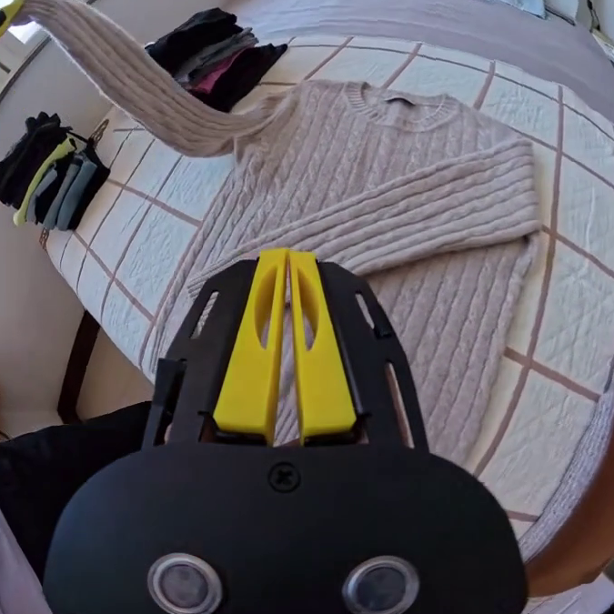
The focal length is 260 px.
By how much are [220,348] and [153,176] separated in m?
0.538

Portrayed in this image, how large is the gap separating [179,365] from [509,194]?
36.2 cm

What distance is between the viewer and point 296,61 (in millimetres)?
392

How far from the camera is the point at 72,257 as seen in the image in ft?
1.573

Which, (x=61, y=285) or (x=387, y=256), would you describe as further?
(x=61, y=285)

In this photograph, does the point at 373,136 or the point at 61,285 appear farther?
the point at 61,285

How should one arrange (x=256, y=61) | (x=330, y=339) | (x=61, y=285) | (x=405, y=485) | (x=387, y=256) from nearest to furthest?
1. (x=405, y=485)
2. (x=330, y=339)
3. (x=387, y=256)
4. (x=256, y=61)
5. (x=61, y=285)

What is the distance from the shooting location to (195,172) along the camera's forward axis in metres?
0.391

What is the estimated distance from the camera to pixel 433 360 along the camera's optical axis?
0.810 ft

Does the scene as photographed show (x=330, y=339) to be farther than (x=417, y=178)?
No

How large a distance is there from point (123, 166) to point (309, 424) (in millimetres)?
728

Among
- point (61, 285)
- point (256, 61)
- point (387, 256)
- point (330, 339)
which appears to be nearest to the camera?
point (330, 339)

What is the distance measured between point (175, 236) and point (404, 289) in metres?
0.352

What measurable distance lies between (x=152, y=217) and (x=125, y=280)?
127 millimetres

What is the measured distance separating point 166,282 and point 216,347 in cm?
34.6

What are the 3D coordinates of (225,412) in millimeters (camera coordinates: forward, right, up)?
(63, -21, -28)

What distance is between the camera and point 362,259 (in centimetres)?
27.3

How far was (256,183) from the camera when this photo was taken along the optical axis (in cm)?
33.8

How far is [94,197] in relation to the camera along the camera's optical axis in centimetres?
49.6

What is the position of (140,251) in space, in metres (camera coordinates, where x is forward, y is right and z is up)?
(0.392, -0.301, 0.097)

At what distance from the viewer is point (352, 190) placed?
0.984 ft

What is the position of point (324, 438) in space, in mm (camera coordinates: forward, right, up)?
(63, 5, -35)

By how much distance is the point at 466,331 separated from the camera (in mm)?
243
